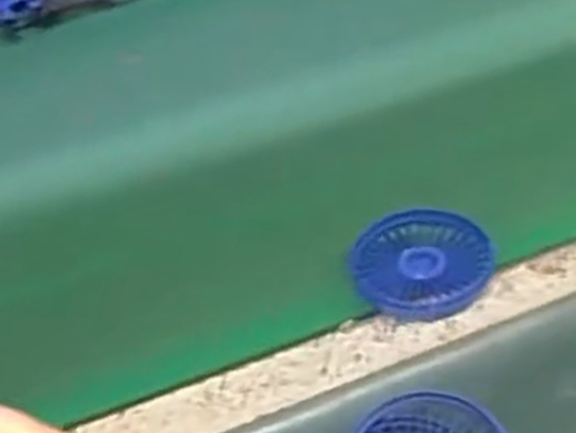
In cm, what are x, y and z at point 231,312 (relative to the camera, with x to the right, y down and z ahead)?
(-4.0, 6.9, 67.4)

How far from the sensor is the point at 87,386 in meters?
0.656

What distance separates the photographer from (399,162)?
686 mm

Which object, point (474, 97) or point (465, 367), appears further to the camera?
point (474, 97)

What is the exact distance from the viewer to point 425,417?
492mm

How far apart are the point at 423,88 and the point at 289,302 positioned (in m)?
0.193

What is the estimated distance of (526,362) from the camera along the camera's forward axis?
52.4 centimetres

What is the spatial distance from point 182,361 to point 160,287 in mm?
54

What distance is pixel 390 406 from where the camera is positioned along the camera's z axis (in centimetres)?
49.9

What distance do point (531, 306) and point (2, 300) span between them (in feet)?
1.141

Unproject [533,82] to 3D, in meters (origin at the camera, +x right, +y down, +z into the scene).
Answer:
(0.190, -0.103, 0.715)

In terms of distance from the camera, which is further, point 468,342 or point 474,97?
point 474,97

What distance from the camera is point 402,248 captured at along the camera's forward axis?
0.579m

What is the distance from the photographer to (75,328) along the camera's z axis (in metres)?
0.658

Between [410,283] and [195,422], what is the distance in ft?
0.494

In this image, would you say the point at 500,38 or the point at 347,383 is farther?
the point at 500,38

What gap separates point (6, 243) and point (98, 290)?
70 mm

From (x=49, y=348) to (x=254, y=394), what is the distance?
182 mm

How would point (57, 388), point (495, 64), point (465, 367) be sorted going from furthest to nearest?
point (495, 64)
point (57, 388)
point (465, 367)

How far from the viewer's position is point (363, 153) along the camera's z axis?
68.7 cm

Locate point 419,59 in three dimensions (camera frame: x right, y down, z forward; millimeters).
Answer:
(103, -123, 729)

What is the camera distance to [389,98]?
27.82 inches

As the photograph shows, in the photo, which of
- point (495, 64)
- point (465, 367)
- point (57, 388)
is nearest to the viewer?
point (465, 367)
